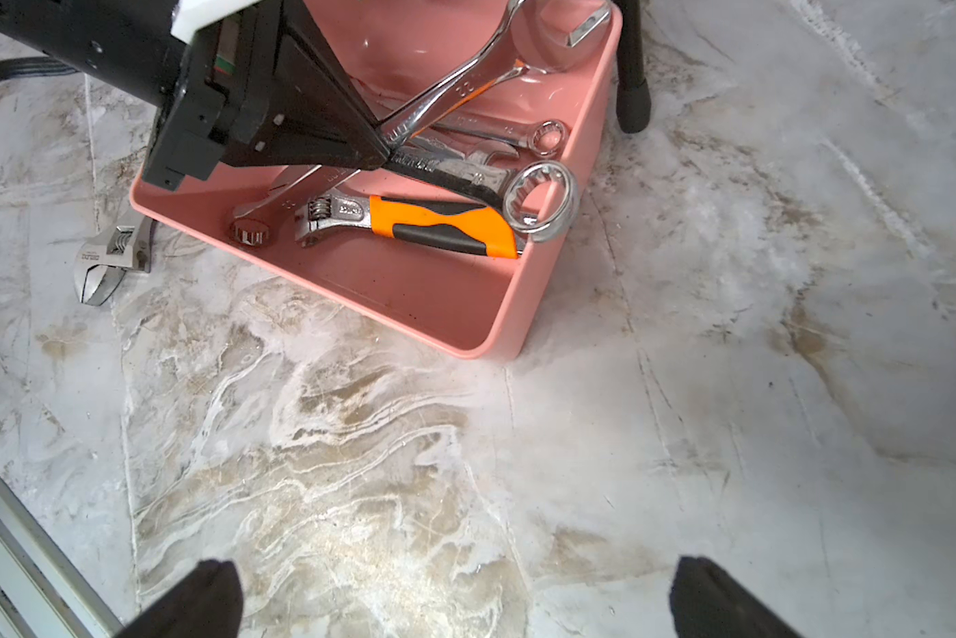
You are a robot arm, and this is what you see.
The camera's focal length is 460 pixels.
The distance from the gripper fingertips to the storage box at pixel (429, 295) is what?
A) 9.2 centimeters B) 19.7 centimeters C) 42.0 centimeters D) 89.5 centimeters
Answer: B
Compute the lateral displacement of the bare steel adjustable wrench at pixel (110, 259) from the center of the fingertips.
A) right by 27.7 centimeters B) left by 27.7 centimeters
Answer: B
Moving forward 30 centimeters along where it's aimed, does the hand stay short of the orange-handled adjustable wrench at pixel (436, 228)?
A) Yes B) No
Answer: B
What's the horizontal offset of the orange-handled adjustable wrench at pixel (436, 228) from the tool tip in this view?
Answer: Left by 1.6 centimeters.
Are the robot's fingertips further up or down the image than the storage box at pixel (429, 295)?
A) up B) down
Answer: B
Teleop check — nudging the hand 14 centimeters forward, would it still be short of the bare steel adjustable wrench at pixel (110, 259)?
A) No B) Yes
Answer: B
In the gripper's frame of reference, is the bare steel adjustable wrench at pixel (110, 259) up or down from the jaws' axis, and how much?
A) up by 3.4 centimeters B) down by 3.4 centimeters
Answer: B
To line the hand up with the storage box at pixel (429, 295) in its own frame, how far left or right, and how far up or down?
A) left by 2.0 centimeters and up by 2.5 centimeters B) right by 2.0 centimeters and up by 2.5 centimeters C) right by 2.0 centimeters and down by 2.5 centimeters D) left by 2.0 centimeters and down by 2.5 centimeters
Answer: D
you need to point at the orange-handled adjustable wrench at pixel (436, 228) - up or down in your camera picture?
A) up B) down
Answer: A
